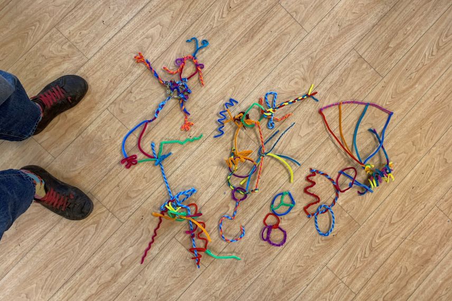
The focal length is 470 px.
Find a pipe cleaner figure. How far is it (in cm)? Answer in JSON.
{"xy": [261, 151], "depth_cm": 170.4}
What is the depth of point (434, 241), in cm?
175.0
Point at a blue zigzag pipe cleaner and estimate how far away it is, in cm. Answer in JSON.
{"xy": [224, 116], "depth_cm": 170.0}
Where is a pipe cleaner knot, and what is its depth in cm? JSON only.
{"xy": [271, 109], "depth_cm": 168.9}
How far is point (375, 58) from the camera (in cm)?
175.0
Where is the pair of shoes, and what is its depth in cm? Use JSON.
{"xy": [53, 186], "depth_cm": 162.7}
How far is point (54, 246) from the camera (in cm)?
165.9
